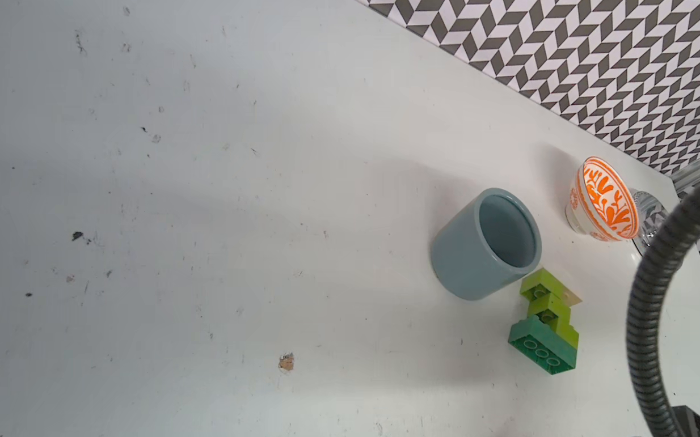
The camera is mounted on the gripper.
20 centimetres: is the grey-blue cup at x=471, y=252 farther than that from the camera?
yes
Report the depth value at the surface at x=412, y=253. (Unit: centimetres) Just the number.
34.6
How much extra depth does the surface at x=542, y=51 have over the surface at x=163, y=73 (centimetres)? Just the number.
17.1
